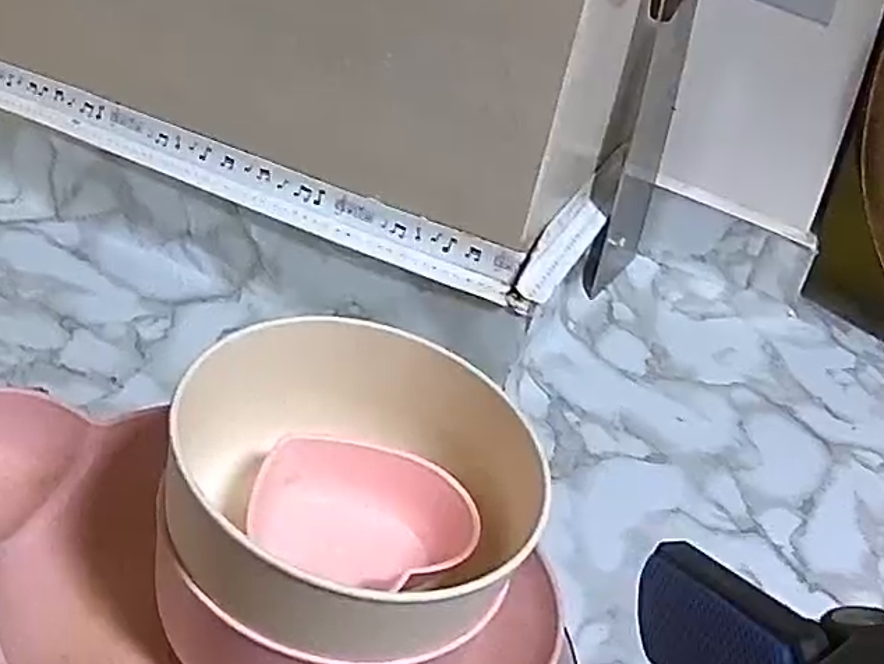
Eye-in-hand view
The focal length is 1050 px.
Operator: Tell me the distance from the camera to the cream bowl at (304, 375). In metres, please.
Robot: 0.341 metres
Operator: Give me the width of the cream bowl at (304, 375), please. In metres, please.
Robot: 0.110 metres
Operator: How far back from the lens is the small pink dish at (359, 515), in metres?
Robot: 0.331 metres
